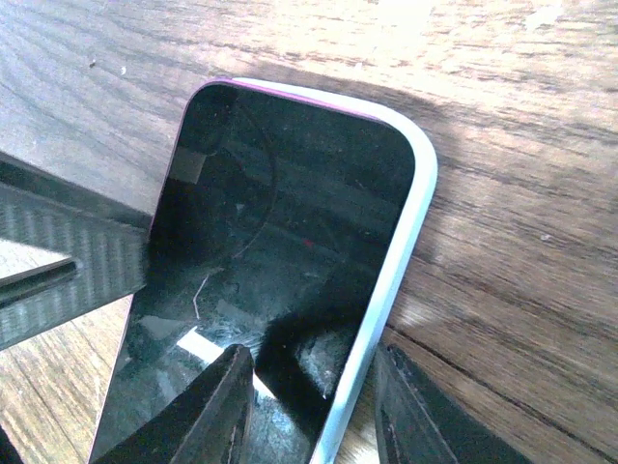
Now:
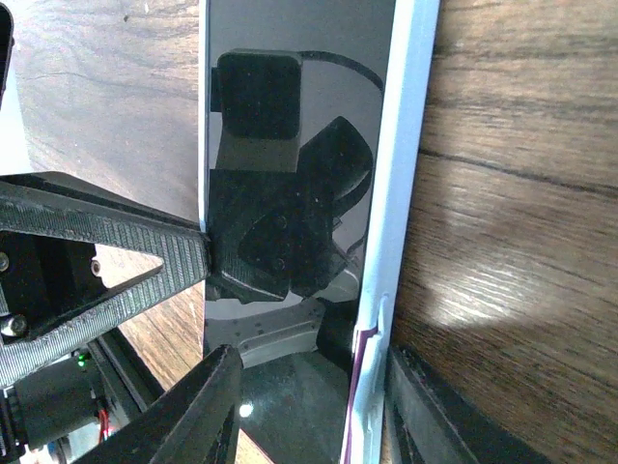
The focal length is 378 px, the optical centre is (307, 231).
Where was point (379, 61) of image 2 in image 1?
[373, 251]
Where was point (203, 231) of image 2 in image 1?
moved
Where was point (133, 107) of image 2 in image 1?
[75, 153]
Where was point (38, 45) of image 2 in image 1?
out of view
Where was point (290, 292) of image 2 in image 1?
hidden
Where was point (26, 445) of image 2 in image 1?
out of view
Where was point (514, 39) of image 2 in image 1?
[479, 274]
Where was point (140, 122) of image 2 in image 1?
[80, 171]
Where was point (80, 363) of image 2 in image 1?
out of view
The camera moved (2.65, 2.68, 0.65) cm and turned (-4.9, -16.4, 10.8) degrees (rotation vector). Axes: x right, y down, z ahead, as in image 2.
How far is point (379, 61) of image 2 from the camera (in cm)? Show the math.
Same point in image 1: (373, 251)
Lens distortion: small
Corrected for the turn = (373, 251) rotated by (4.9, 16.4, -10.8) degrees = (493, 194)
Parallax in y = 194 − 61 = 133 px
Pixels from centre = 194 − 231 = -37 px
Depth = (focal length × move down − pixels from centre × move ahead) / parallax = (378 × 2.68 − (-37) × 0.65) / 133 = (1013.04 − (-24.05)) / 133 = 1037.09 / 133 = 7.8 cm
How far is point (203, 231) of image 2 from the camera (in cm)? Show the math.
Same point in image 1: it moved, so can't triangulate
Depth ≈ 13.3 cm
